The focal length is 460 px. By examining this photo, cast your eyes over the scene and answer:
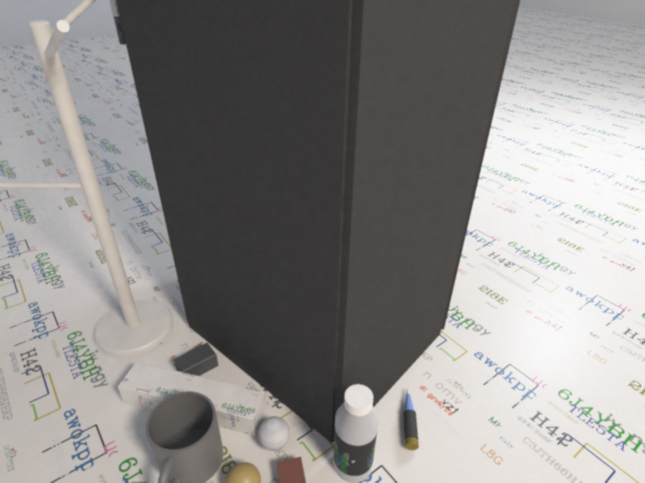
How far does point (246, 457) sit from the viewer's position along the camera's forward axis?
56.4cm

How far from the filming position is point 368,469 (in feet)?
1.760

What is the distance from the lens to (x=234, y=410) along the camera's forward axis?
577 millimetres

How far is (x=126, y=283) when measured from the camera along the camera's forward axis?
2.233 ft

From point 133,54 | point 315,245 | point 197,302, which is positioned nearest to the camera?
point 315,245

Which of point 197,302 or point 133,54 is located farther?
point 197,302

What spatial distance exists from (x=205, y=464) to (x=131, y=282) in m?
0.419

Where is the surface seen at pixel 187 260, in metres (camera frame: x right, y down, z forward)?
(-0.188, 0.026, 0.636)

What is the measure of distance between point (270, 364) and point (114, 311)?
31.7cm

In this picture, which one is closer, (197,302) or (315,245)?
(315,245)

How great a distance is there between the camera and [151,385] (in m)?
0.605

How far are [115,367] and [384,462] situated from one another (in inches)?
16.07

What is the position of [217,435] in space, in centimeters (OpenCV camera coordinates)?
(-12.3, 22.7, 53.1)

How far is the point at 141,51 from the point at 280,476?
1.626 ft

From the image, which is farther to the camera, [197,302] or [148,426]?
[197,302]

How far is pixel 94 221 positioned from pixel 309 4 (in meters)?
0.439

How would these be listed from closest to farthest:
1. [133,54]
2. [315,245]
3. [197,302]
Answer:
[315,245]
[133,54]
[197,302]

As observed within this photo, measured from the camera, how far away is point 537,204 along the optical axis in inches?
42.68

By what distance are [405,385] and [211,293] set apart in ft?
0.999

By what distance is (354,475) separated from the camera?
0.530 meters

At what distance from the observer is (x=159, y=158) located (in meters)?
0.561

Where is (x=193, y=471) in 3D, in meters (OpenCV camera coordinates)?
(-0.145, 0.260, 0.516)

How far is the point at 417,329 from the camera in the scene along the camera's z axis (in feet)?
2.088
